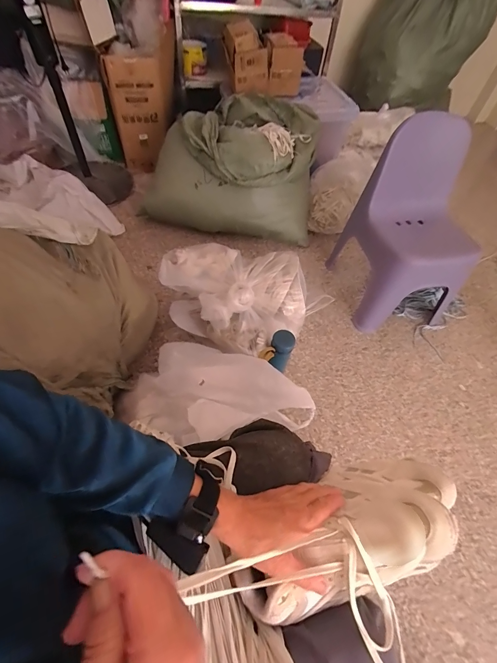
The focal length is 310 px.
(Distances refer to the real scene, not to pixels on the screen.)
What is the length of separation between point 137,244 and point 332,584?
1350 millimetres

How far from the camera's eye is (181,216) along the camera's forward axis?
4.351 feet

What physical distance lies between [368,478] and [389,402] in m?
0.612

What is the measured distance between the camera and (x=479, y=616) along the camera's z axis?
2.321ft

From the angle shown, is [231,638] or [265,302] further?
[265,302]

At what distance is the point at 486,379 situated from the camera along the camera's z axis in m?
1.068

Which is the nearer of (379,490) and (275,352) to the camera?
(379,490)

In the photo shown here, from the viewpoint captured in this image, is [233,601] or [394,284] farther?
[394,284]

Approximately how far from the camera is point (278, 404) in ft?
2.179

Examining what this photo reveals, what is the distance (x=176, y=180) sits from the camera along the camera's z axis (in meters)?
1.278

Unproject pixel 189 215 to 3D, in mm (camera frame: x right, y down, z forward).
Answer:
(-250, -492, 1313)

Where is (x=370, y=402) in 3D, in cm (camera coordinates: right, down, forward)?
(39.1, 22.7, 99.4)

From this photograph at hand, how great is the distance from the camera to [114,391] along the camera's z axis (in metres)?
0.783

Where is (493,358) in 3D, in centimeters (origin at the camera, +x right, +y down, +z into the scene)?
(88.5, 9.7, 111.8)

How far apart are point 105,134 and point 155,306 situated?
0.998m

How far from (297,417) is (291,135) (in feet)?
3.349

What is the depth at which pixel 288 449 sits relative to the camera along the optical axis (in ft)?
1.427

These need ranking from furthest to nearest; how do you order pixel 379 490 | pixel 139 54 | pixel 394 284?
pixel 139 54 > pixel 394 284 > pixel 379 490

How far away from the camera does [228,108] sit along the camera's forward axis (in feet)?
3.940

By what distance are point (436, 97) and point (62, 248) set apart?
202.2 cm

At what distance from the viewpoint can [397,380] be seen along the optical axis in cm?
103.8

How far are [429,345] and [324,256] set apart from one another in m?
0.544

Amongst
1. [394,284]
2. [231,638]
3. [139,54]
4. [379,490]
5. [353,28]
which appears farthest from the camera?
[353,28]
